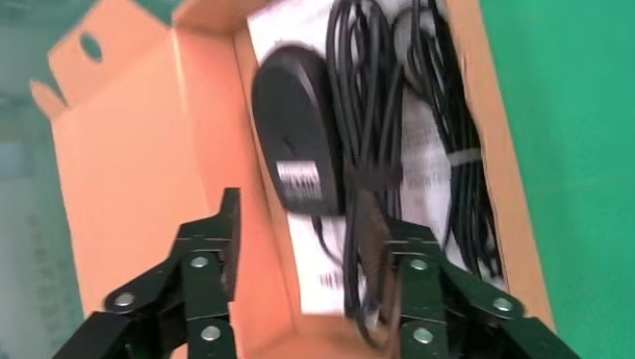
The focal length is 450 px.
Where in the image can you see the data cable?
(463, 138)

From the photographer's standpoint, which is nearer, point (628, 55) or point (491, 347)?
point (491, 347)

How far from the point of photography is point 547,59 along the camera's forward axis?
0.620ft

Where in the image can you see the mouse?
(297,132)

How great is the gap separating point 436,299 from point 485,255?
9.9cm

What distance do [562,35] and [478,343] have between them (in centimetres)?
13.3

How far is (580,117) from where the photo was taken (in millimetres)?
185

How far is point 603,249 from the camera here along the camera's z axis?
0.184 m

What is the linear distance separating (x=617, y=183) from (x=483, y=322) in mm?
109

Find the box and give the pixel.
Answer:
[489,149]

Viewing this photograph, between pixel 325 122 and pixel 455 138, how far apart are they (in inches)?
2.41

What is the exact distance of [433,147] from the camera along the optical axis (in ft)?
0.705

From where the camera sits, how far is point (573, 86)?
7.27 inches

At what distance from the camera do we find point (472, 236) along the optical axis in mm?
198

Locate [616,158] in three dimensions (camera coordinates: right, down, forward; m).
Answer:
(0.111, -0.007, 0.179)

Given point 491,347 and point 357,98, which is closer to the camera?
point 491,347

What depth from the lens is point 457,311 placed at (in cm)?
11.2

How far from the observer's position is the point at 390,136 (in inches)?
8.26

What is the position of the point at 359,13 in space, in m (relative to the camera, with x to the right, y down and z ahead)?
(0.019, -0.076, 0.212)
